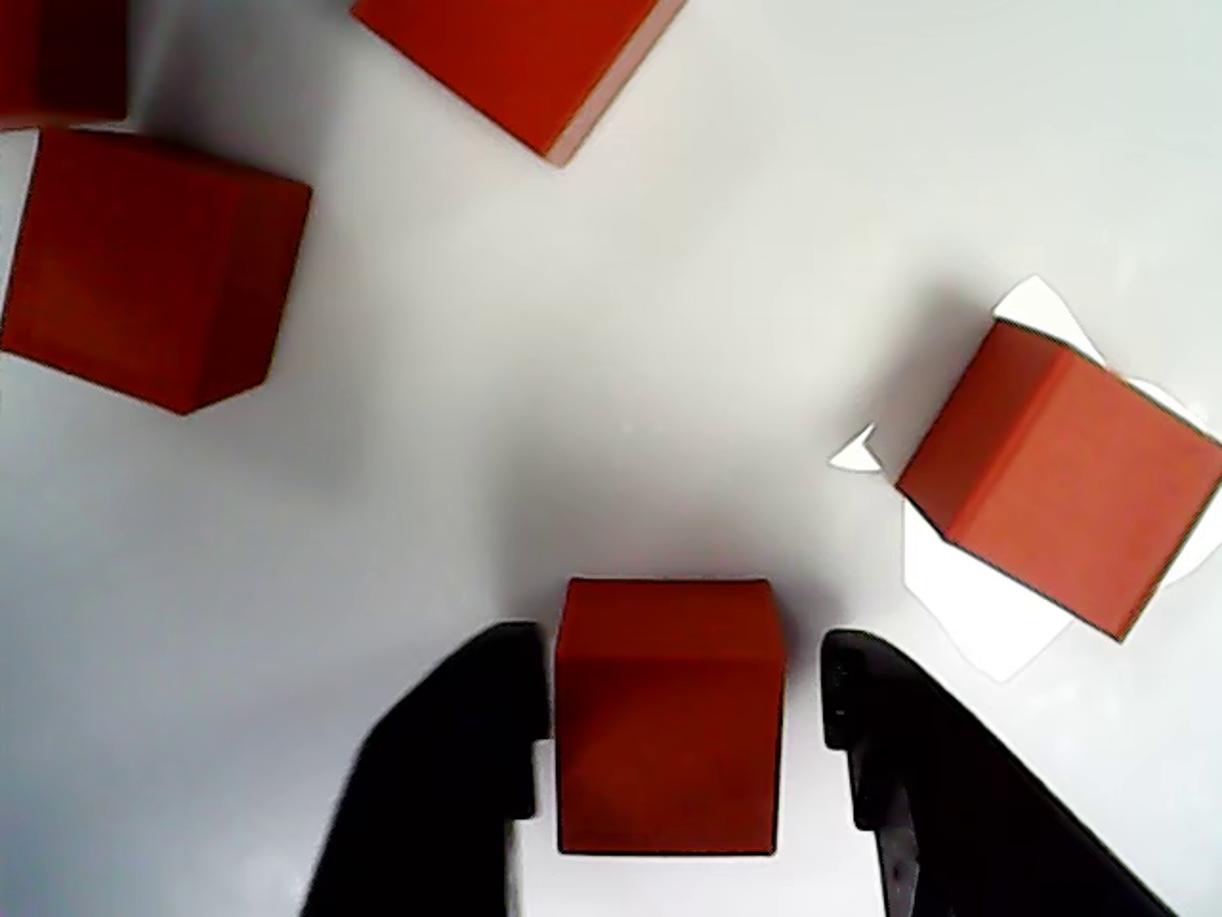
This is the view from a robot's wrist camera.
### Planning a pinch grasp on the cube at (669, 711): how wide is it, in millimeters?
20

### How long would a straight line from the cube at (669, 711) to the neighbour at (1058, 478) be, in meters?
0.04

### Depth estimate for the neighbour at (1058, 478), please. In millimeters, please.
89

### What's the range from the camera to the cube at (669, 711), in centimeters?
9

